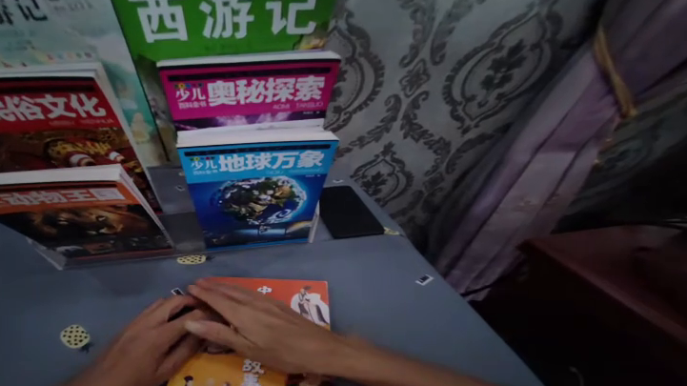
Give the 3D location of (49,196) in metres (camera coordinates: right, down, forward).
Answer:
(-0.255, -0.004, 0.210)

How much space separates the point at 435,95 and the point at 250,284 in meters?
0.65

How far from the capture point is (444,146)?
889 mm

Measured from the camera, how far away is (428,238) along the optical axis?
1132 mm

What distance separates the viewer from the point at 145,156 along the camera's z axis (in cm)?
32.2

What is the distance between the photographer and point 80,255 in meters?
0.31

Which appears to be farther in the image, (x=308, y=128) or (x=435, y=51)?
(x=435, y=51)

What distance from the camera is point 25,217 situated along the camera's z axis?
0.22 metres

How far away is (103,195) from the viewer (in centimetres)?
22.7

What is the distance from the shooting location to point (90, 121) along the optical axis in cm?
23.9

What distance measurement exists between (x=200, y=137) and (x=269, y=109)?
0.240ft

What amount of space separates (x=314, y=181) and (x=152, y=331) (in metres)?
0.26

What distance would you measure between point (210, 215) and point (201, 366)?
0.696ft

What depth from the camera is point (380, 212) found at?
21.21 inches

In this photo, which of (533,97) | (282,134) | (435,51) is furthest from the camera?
(533,97)

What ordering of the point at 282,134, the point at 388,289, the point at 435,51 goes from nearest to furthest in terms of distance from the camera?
1. the point at 282,134
2. the point at 388,289
3. the point at 435,51

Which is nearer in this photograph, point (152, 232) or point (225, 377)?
point (225, 377)

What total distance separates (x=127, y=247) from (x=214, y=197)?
0.17 m

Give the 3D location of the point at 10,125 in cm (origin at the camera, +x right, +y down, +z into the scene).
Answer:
(-28.3, -8.7, 21.3)

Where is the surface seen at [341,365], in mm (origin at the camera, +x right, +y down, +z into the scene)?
(4, 170, 209)

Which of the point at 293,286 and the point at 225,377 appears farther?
the point at 293,286

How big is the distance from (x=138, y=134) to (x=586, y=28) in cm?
83.4

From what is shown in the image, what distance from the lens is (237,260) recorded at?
1.207 ft
